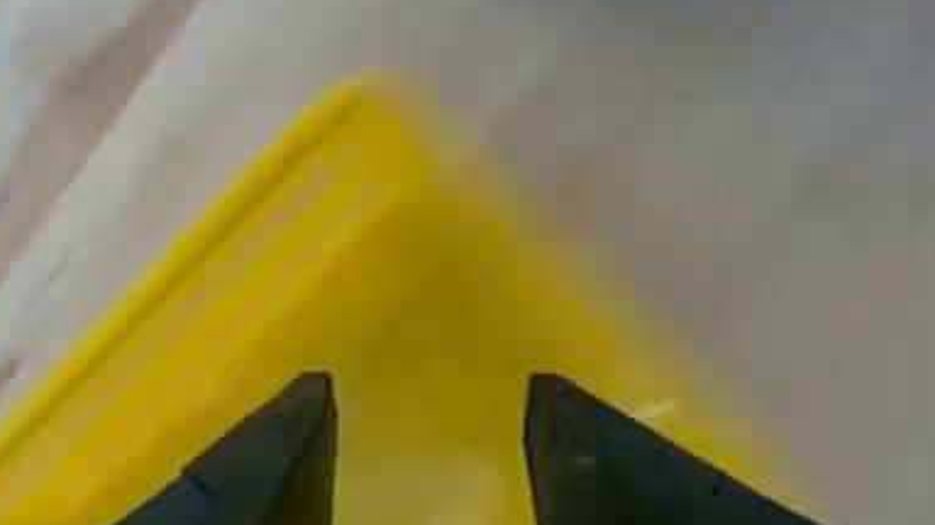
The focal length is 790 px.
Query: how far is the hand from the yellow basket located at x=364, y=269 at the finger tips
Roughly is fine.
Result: 98 millimeters
